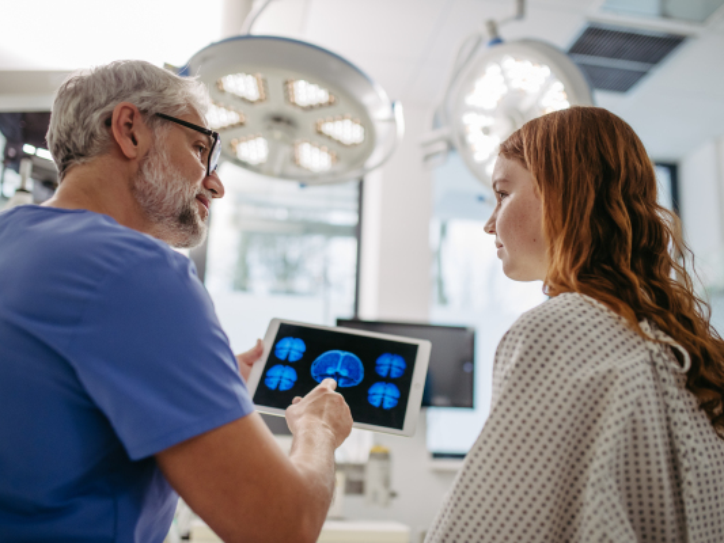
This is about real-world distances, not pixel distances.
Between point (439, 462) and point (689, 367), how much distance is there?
2.77 metres

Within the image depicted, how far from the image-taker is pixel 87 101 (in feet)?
3.48

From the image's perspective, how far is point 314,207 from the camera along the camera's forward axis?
163 inches

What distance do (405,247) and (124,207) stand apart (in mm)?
2734

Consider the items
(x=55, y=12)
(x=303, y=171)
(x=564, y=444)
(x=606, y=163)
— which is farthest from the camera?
(x=55, y=12)

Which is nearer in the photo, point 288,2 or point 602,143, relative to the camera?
point 602,143

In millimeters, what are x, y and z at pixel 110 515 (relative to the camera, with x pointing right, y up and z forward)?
(-313, -304, 779)

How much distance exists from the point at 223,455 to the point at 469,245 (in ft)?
11.5

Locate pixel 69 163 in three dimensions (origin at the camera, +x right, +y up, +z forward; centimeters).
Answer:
(-50, 18, 107)

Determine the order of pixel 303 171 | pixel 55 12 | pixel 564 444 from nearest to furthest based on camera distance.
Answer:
pixel 564 444, pixel 303 171, pixel 55 12

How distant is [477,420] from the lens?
3872 millimetres

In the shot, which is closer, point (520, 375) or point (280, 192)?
point (520, 375)

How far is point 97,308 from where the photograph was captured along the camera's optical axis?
2.49 ft

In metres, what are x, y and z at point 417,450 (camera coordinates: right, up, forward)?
(0.30, -0.97, 3.43)

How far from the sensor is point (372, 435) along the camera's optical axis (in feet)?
11.4

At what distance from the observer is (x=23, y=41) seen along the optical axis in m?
3.08

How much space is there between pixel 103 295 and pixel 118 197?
0.33 m

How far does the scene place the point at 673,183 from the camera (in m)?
4.69

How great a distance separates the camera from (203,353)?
2.56 feet

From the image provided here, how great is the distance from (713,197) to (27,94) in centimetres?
417

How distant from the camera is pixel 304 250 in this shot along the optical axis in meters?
4.05

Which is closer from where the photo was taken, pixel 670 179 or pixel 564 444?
pixel 564 444

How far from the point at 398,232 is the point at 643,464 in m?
2.99
